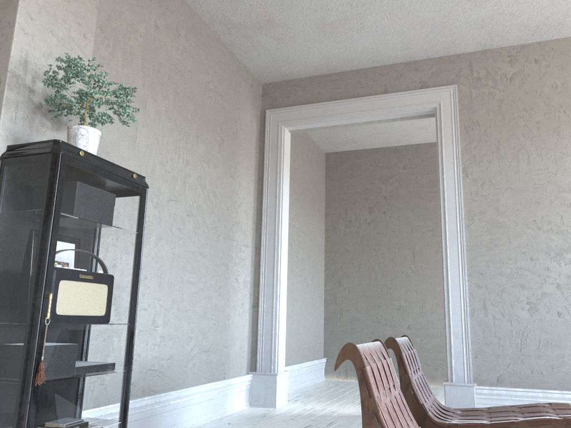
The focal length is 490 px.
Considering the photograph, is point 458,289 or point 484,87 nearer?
point 458,289

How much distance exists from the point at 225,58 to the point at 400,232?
3530 millimetres

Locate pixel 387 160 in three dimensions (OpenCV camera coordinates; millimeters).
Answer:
(1169, -774, 7180)

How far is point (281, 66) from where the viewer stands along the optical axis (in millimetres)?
4986

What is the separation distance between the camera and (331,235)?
723cm

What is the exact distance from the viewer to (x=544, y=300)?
13.2 feet

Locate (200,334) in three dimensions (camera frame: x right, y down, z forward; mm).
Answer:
(-846, 961, 3930)

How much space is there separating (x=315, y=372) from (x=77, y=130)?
5.12m

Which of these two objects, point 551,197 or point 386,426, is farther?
point 551,197

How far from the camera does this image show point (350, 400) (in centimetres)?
507

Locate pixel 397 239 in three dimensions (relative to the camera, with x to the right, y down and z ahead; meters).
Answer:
(1.27, 0.35, 6.89)

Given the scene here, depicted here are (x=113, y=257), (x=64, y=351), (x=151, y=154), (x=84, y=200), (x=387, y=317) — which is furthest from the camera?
(x=387, y=317)

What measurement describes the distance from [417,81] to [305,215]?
2.41 meters

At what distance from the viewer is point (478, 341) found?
4.13 m

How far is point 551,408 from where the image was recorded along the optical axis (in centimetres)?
258

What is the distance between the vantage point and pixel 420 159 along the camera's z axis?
702 centimetres

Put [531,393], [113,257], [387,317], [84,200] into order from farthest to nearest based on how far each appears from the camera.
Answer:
[387,317] > [531,393] > [113,257] > [84,200]

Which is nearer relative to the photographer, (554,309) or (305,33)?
(554,309)

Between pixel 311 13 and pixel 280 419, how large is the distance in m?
3.36

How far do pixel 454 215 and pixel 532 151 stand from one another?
2.84 ft

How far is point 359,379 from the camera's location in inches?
67.6

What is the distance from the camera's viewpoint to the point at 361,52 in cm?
471

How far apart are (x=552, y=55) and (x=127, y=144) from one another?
12.1 ft
